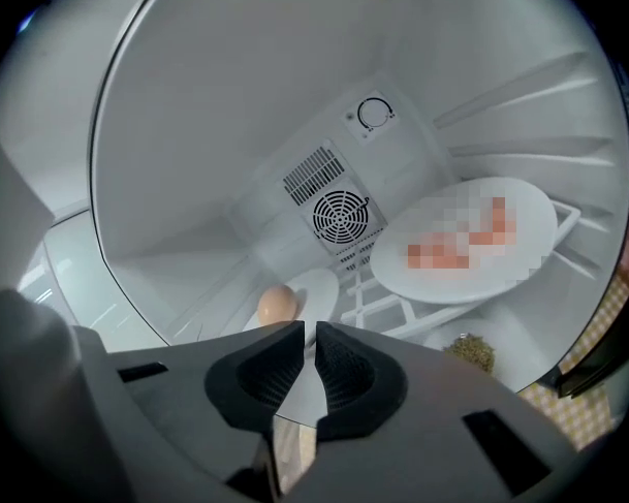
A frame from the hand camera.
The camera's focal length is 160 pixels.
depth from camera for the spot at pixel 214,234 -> ~23.3 centimetres.
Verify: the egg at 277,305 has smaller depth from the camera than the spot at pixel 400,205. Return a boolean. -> True
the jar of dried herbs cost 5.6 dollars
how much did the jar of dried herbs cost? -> it cost 5.6 dollars.
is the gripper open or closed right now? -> nearly closed, small gap
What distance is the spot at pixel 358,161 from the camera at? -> ~18.7 centimetres.
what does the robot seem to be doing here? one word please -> reaching
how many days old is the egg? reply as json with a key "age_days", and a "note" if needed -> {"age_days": null, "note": "can't tell the egg's age from a photo"}
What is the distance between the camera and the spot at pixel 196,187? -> ~13.2 centimetres.
